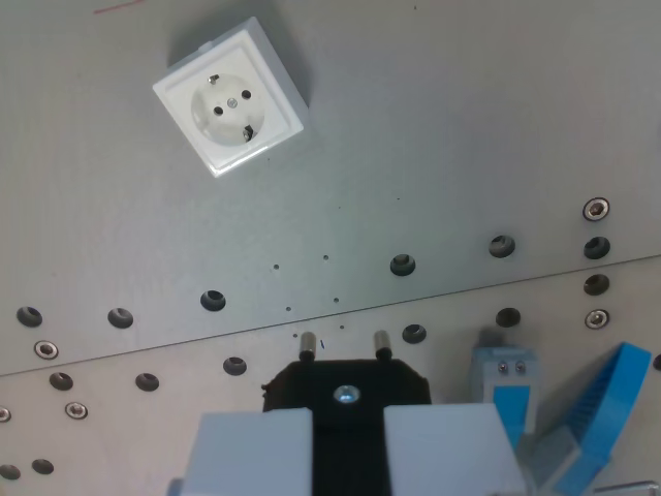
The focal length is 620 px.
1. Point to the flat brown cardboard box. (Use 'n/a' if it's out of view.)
n/a
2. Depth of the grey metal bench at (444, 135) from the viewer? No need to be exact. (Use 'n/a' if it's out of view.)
I'd estimate 40 cm.
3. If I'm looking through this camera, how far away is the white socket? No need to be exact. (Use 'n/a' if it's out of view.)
Roughly 35 cm.
